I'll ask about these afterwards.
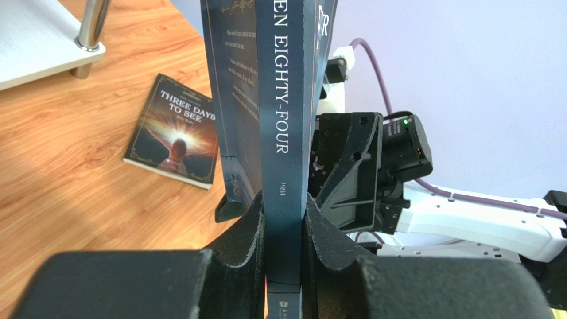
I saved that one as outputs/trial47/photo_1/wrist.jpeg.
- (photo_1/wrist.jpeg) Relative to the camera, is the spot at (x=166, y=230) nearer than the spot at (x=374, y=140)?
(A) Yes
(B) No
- (B)
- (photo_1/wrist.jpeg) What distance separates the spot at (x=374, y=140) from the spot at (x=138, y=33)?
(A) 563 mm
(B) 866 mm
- (A)
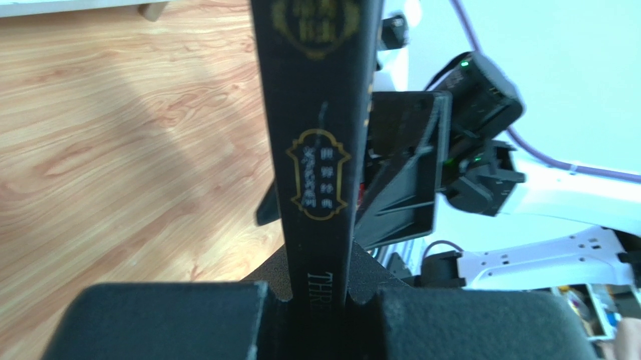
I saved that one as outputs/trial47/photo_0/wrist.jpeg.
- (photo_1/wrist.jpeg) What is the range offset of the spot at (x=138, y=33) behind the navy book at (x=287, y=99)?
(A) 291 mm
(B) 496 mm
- (B)
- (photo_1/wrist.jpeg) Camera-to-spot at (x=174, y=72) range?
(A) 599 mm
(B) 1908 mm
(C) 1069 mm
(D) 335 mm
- (A)
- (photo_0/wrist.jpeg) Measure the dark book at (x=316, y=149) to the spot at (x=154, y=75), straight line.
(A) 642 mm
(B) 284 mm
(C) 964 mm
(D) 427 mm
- (D)
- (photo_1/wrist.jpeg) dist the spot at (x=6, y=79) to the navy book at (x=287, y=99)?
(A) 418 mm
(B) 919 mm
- (A)
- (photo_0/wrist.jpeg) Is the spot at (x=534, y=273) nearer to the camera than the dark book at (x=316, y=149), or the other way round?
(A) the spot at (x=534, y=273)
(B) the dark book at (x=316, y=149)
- (B)
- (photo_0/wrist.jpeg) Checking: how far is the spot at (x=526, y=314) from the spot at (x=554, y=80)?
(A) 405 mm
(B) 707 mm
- (B)
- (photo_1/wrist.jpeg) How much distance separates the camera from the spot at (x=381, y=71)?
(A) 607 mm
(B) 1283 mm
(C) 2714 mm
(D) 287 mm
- (A)
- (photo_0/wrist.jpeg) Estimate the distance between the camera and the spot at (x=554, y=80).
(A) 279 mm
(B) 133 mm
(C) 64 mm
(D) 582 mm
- (D)
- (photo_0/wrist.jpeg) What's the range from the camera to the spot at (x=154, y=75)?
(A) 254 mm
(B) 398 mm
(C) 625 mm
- (B)
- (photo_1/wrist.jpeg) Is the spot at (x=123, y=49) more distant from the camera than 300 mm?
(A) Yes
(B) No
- (A)
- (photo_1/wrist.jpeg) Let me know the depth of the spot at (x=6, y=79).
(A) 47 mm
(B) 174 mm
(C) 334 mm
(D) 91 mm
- (C)
